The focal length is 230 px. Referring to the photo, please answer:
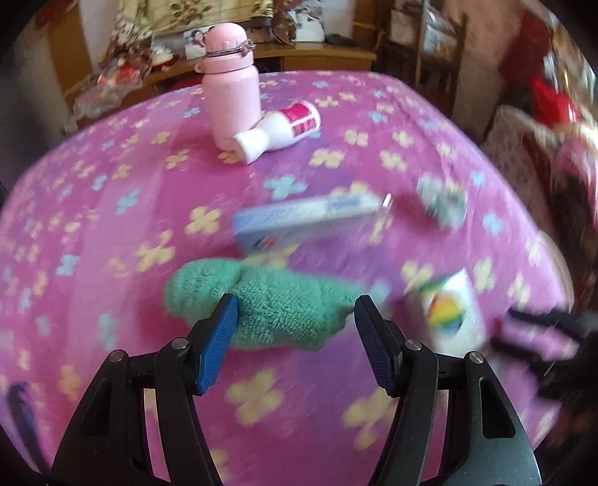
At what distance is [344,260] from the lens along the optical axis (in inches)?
7.60

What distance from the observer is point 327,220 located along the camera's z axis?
16.2cm

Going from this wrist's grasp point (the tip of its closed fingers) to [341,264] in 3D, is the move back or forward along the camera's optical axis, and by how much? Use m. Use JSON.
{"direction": "forward", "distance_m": 0.060}

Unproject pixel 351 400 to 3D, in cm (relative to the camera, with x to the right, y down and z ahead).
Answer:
(3.9, 11.0, 13.3)

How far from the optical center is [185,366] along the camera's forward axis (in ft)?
0.214

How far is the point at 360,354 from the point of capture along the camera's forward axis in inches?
5.95

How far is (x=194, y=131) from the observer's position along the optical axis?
1.035ft

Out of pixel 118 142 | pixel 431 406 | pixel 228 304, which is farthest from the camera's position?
pixel 118 142

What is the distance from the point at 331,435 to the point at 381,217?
0.199 m

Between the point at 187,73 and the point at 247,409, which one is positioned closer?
the point at 247,409

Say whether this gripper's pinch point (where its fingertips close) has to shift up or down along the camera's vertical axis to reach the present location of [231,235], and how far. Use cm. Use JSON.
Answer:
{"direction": "up", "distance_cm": 4.3}

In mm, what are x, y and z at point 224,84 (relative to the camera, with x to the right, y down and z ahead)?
(-77, -172, 195)

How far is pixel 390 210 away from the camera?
0.736ft

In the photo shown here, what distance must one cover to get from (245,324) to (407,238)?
170 millimetres

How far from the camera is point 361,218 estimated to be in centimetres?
17.1

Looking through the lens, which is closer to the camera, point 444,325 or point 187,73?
point 444,325

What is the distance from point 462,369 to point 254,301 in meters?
0.102

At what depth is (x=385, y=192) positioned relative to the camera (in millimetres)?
238

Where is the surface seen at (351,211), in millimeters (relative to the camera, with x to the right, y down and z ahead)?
(41, -25, 165)

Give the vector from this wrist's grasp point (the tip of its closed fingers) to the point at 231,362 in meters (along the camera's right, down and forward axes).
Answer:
(-0.047, 0.051, 0.017)

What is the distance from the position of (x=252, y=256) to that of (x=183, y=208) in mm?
102

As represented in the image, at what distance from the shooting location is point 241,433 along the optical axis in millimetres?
118

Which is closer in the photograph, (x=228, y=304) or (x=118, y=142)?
(x=228, y=304)

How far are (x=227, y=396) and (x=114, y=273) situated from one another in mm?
165

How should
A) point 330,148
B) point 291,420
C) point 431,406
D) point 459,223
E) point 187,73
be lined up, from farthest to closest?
point 187,73 → point 330,148 → point 459,223 → point 291,420 → point 431,406

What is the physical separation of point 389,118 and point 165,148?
37.8cm

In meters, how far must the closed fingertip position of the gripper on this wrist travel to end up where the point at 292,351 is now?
0.048
